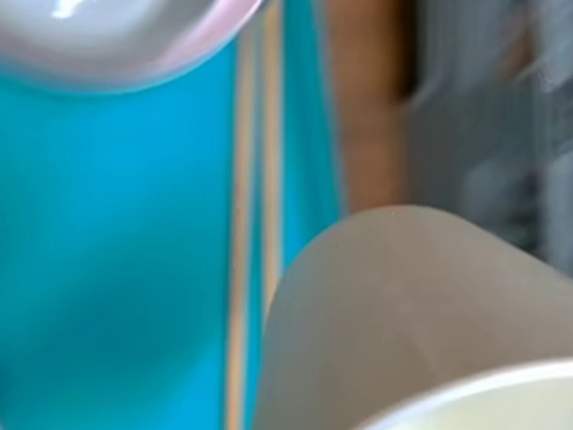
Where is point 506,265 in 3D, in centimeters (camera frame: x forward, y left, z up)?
(10.0, -3.4, -0.8)

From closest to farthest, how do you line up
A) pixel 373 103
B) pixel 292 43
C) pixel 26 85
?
pixel 26 85 → pixel 292 43 → pixel 373 103

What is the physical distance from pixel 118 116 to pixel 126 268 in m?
0.072

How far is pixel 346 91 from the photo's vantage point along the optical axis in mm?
342

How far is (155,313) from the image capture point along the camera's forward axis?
30.3 cm

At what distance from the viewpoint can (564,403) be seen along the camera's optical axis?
0.117 m

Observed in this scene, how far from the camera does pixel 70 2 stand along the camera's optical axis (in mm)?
272

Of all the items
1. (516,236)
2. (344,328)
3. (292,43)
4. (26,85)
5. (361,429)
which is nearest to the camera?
(361,429)

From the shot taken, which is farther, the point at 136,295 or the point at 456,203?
the point at 456,203

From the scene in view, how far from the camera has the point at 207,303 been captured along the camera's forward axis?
0.314 metres

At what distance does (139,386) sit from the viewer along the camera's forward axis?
302 millimetres

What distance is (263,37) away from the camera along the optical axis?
0.315 meters

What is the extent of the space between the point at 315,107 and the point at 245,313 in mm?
110

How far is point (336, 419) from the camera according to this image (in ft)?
0.228

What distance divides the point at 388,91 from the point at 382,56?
0.019 meters

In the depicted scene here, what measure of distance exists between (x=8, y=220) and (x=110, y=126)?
6.3 centimetres

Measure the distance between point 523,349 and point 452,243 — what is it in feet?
0.143

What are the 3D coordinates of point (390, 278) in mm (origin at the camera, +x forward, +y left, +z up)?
(100, -16, -10)

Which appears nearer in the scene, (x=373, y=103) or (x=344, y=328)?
(x=344, y=328)

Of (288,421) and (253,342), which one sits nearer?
(288,421)

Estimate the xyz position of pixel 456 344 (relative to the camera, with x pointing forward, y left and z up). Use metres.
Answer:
(0.073, -0.019, -0.015)

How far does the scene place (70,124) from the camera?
28.1cm

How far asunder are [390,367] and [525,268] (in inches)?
1.46
